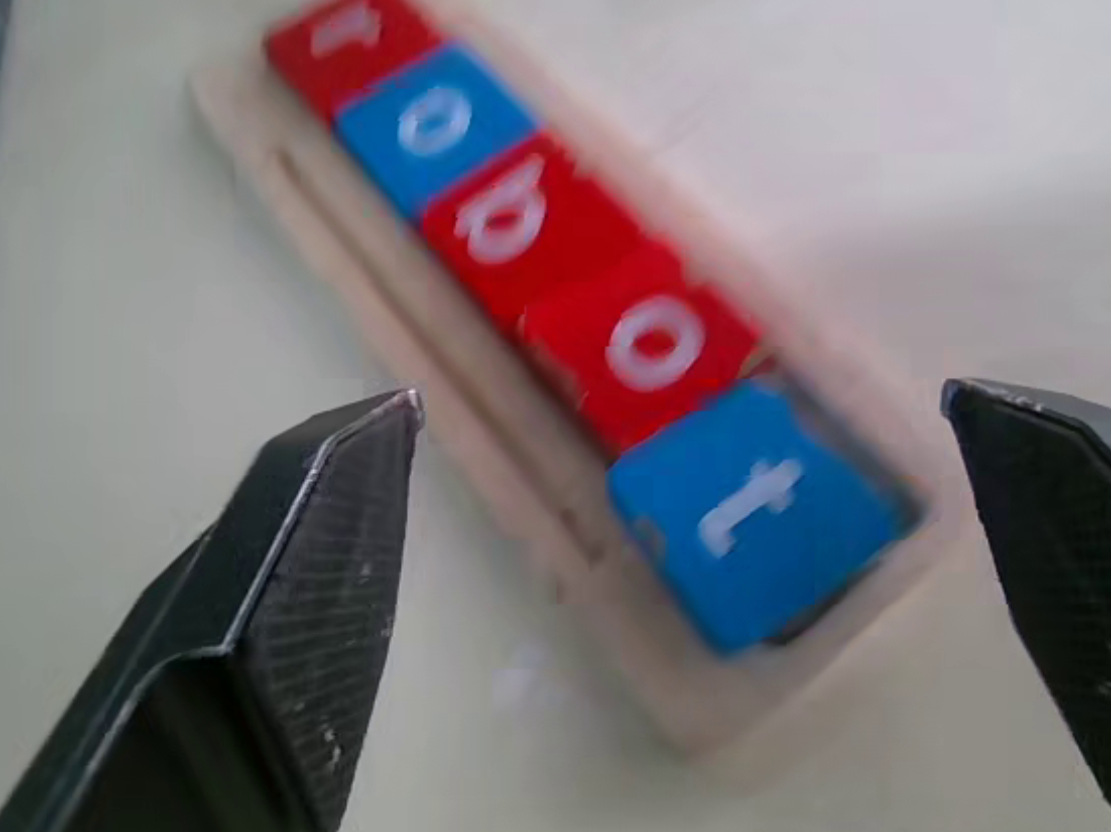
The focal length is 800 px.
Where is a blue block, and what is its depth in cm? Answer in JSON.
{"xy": [749, 514], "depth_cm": 10.8}
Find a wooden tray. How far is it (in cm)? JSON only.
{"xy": [511, 438], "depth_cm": 13.0}
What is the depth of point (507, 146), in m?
0.148
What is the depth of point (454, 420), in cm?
13.2
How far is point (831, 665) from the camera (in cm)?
11.0
